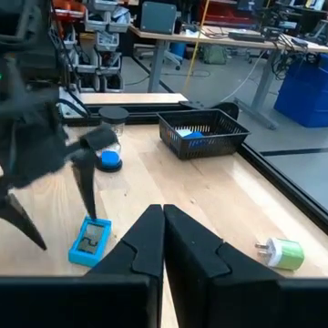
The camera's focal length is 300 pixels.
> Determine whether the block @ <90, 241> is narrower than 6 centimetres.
yes
